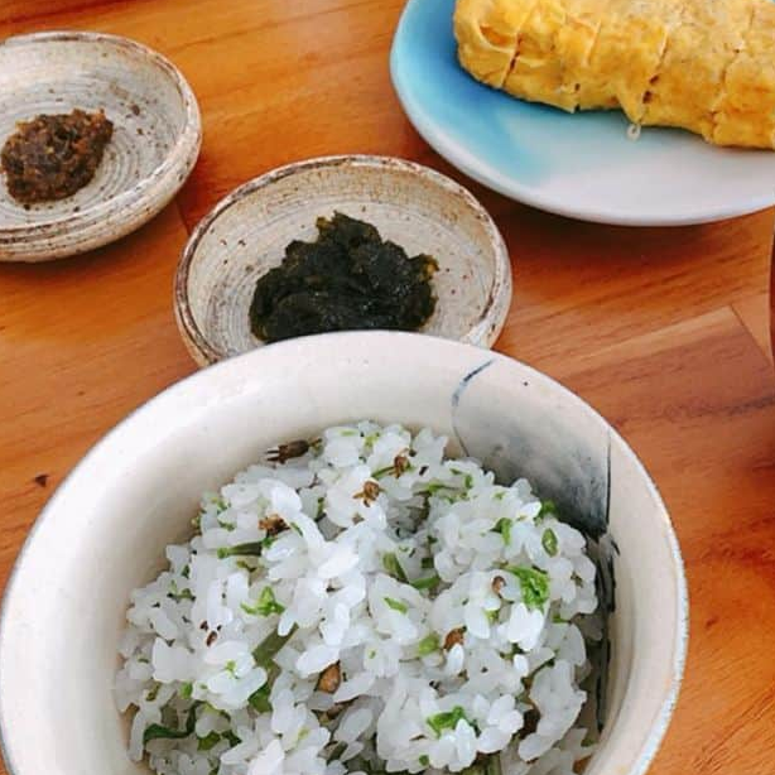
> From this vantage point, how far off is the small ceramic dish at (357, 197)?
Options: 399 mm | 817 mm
399 mm
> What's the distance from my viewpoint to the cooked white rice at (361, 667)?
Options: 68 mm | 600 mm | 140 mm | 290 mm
290 mm
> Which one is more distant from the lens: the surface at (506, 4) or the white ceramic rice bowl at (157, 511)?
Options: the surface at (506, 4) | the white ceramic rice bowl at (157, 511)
the surface at (506, 4)
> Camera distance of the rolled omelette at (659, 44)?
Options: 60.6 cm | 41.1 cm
41.1 cm
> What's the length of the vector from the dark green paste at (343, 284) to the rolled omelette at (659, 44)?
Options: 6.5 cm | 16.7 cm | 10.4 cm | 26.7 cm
10.4 cm
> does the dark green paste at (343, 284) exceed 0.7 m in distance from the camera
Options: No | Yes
No
